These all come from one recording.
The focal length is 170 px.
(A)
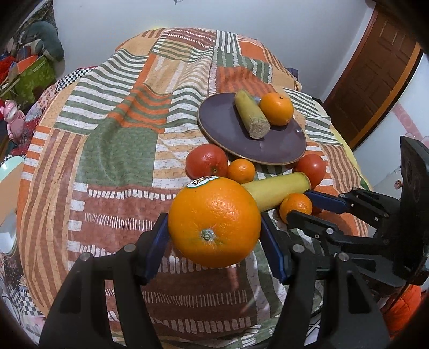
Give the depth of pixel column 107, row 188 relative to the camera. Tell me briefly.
I'd estimate 15.9 centimeters.
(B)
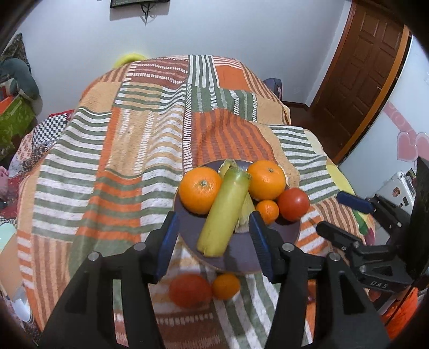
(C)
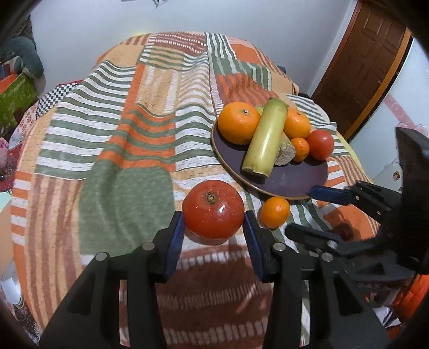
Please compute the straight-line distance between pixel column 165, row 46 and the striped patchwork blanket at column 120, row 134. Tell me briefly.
~36.2 centimeters
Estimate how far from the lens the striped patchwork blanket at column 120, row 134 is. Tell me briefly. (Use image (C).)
It's about 17.7 centimeters away.
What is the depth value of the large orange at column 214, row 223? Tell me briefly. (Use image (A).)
Roughly 8.7 centimeters from the viewpoint.
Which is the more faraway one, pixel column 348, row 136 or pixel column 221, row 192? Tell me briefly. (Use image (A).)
Pixel column 348, row 136 is further away.
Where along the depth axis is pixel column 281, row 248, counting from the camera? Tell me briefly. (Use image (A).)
Somewhere near 7.4 centimeters.
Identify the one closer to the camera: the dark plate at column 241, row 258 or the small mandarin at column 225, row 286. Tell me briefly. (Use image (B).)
The small mandarin, I think.
